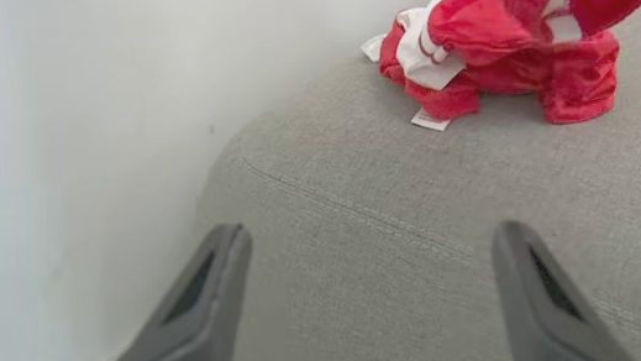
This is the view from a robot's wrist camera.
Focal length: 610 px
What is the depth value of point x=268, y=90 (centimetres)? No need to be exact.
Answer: 69
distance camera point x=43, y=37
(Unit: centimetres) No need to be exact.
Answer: 45
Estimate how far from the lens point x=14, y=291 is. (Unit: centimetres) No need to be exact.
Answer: 50
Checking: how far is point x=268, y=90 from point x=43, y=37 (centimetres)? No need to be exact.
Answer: 28
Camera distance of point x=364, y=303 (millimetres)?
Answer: 395
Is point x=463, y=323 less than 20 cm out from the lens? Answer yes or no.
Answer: no
